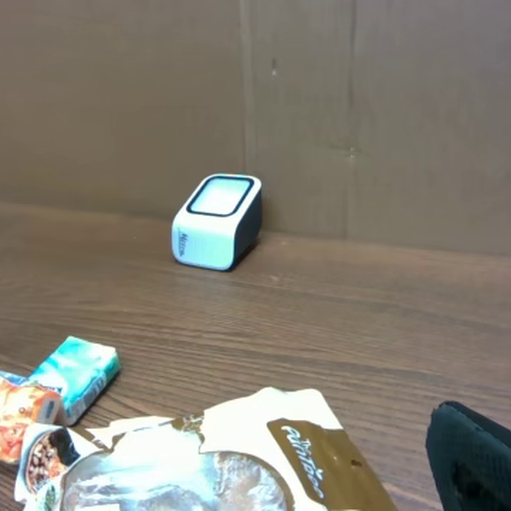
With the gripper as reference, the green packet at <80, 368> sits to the left.
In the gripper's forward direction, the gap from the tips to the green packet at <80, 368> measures 23.2 cm.
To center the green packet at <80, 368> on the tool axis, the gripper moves 10.8 cm to the left and 17.1 cm down.
